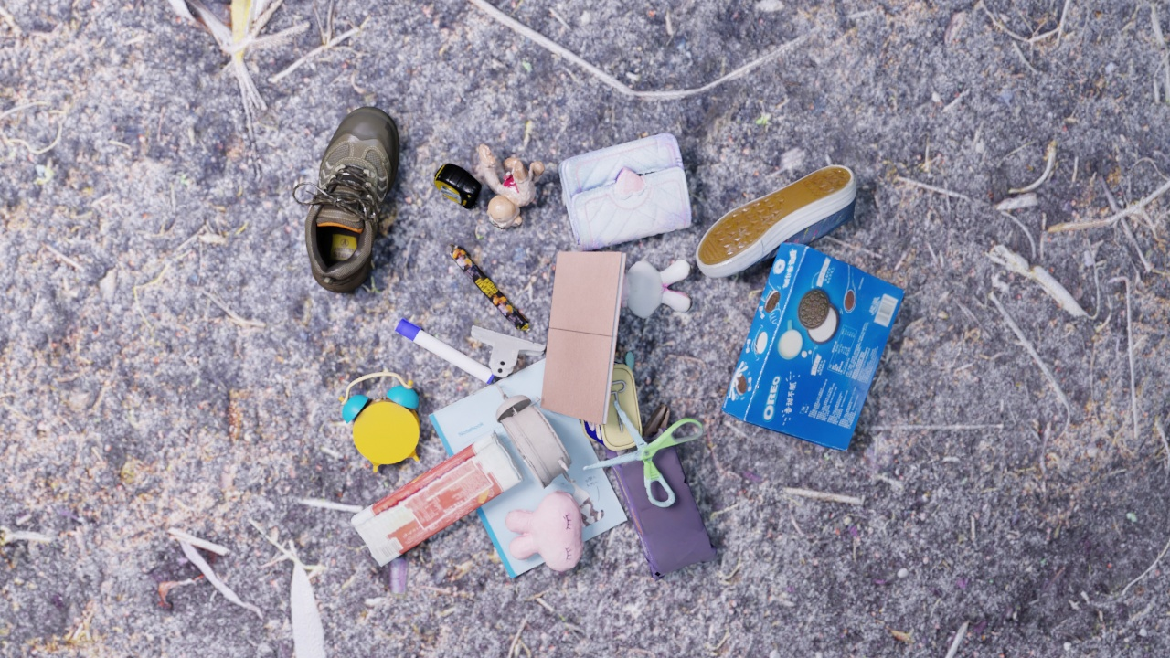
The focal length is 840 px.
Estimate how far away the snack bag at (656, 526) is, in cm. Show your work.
Edge pixels: (637, 461), (678, 570)
Real size across the line of sight: about 15.7 cm
Size in the image = sqrt((678 - 637)^2 + (570 - 461)^2) = 116 px
Depth = focal length * real size / size in the image = 840 * 15.7 / 116 = 113.7 cm
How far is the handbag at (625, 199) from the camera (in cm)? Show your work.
Edge pixels: (564, 204), (685, 176)
Real size across the line of sight: about 16.3 cm
Size in the image = sqrt((685 - 564)^2 + (204 - 176)^2) = 124 px
Depth = focal length * real size / size in the image = 840 * 16.3 / 124 = 110.4 cm
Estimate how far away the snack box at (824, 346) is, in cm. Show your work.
Edge pixels: (844, 261), (779, 433)
Real size across the line of sight: about 24.3 cm
Size in the image = sqrt((844 - 779)^2 + (433 - 261)^2) = 184 px
Depth = focal length * real size / size in the image = 840 * 24.3 / 184 = 110.9 cm
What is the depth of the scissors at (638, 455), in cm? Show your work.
Edge pixels: (585, 466), (672, 504)
Real size across the line of sight: about 12.1 cm
Size in the image = sqrt((672 - 585)^2 + (504 - 466)^2) = 95 px
Depth = focal length * real size / size in the image = 840 * 12.1 / 95 = 107.0 cm
